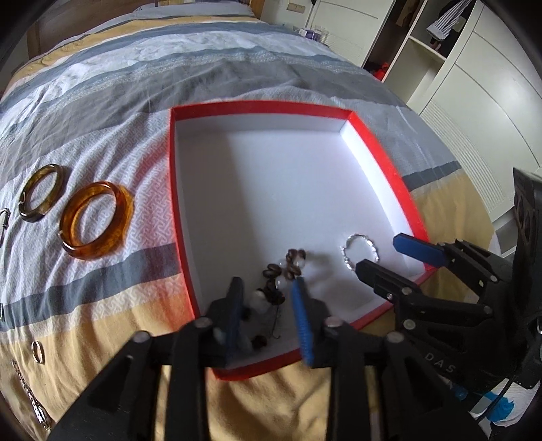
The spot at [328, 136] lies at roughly 23.4 centimeters from the camera.
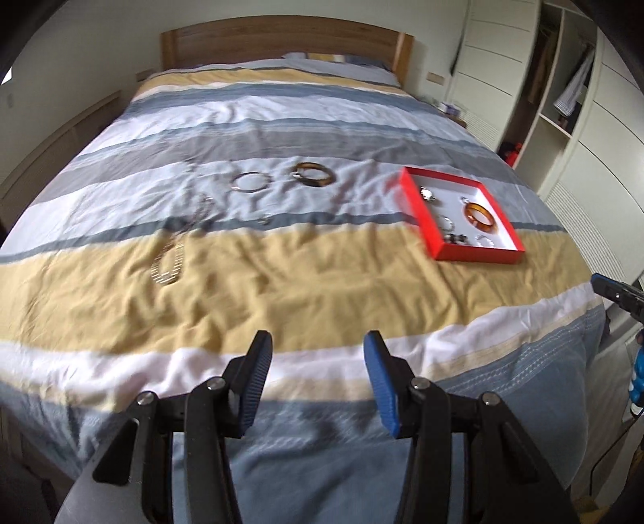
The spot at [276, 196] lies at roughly 37.3 centimeters from the camera.
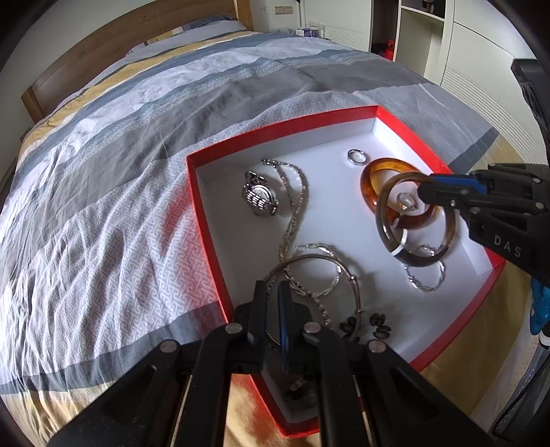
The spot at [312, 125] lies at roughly 17.9 centimeters from the camera.
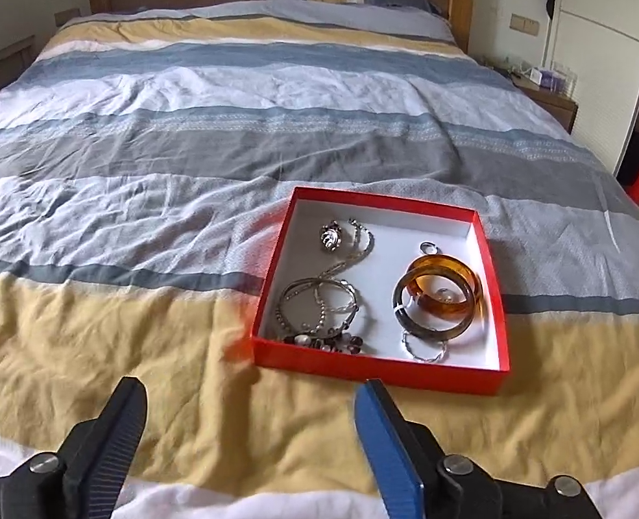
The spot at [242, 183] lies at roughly 49.1 centimeters from the camera.
